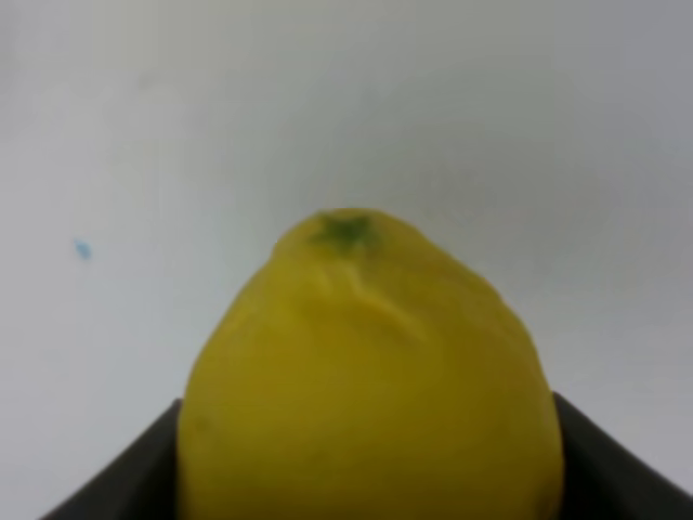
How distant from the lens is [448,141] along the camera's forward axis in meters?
0.196

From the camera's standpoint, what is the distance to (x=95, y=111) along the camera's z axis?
0.629 feet

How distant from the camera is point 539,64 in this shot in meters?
0.190

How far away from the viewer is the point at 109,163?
0.196 metres

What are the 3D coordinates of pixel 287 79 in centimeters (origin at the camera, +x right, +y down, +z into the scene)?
(-1.7, -5.3, 19.0)

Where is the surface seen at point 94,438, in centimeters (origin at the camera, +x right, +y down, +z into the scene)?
(-4.0, 2.8, 10.5)

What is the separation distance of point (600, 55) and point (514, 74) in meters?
0.025

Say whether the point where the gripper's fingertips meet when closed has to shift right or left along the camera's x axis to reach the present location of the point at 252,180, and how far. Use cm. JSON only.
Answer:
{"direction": "left", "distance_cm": 3.3}

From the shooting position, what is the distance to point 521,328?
0.681ft

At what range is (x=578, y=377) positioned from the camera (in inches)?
8.65

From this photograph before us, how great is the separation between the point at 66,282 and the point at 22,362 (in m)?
0.032

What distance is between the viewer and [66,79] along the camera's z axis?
0.189 metres

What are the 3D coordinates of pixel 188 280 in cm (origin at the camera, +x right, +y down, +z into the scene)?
(-5.0, 0.5, 20.7)

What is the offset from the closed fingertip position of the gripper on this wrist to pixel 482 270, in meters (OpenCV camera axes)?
(0.038, -0.029, 0.088)

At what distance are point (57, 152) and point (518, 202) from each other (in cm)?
13.9

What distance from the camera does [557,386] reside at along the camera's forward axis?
0.724ft

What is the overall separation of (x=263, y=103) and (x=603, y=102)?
100 millimetres

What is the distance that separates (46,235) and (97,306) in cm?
2.6

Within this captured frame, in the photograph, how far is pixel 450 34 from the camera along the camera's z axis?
18.7 cm

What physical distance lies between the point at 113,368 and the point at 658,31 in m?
0.195

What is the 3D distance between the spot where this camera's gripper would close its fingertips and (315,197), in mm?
96
